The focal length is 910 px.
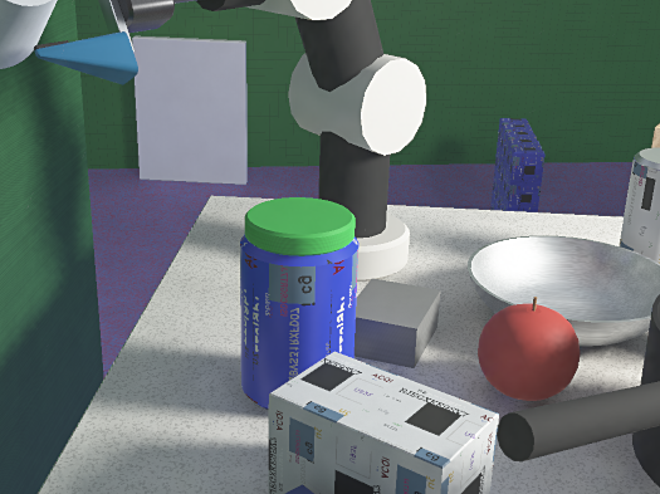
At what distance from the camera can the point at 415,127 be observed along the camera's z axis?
814 millimetres

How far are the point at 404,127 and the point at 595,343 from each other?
250mm

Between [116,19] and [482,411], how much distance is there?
0.342 m

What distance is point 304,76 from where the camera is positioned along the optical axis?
803 millimetres

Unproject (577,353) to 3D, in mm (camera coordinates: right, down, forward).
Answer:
(172, 74, 631)

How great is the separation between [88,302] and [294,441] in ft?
2.036

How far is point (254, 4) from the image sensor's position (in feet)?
2.221

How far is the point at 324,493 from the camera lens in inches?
20.15

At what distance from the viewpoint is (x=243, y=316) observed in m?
0.615

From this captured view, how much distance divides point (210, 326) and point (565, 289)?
0.315 meters

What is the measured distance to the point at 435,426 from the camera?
0.488m

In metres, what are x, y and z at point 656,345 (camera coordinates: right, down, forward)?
(0.200, 0.060, 0.554)

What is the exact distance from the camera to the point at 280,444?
0.521 meters

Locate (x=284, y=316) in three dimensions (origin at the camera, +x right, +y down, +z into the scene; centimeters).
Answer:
(-2.9, 4.5, 58.9)

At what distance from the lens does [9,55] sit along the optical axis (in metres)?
0.586

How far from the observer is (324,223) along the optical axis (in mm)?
591
